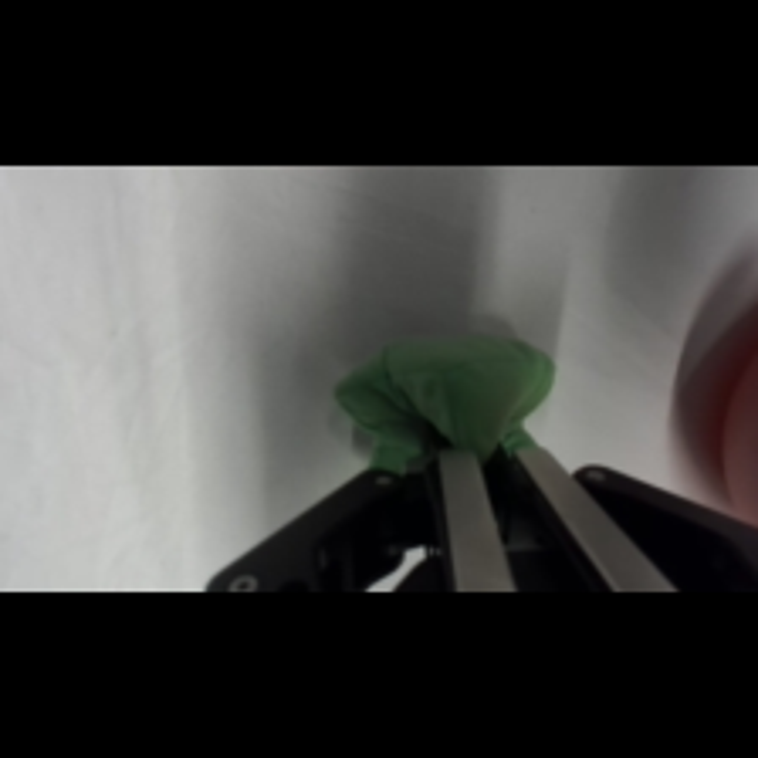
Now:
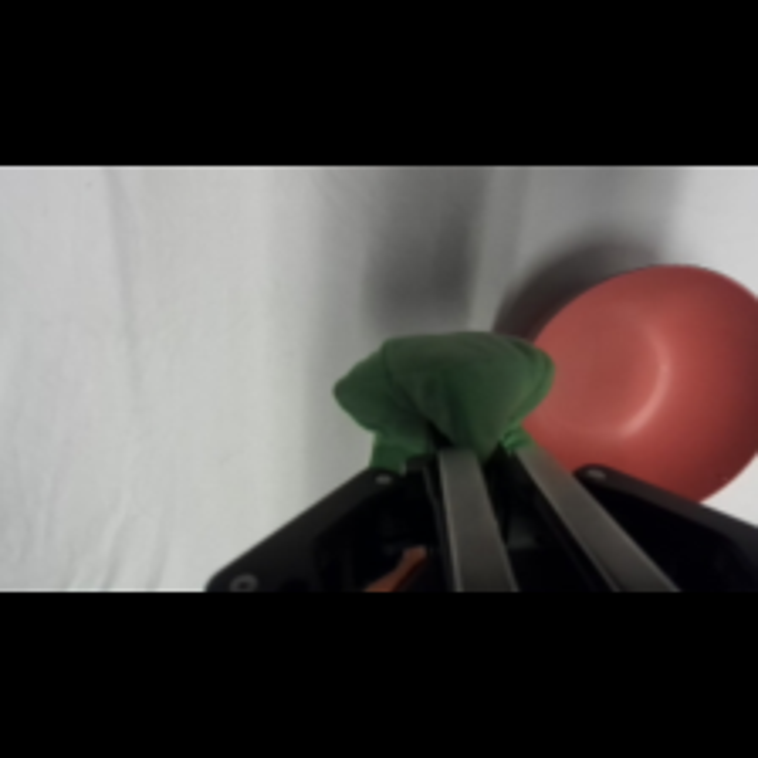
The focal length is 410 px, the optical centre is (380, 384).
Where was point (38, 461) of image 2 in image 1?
out of view
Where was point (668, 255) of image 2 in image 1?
out of view
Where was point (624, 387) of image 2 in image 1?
out of view
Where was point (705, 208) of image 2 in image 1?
out of view
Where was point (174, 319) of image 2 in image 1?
[181, 337]
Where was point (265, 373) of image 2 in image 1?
[330, 421]
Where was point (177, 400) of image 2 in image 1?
[185, 468]
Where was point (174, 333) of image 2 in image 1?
[180, 359]
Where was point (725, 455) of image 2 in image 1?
out of view
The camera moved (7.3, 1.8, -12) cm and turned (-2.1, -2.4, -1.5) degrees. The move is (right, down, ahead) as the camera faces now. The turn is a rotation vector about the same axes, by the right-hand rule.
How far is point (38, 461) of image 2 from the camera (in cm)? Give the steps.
Same point in image 1: out of view, so can't triangulate
Depth by eye ~ 34.3 cm
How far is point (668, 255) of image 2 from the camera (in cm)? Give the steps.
Same point in image 1: out of view, so can't triangulate
Depth by eye ~ 29.3 cm
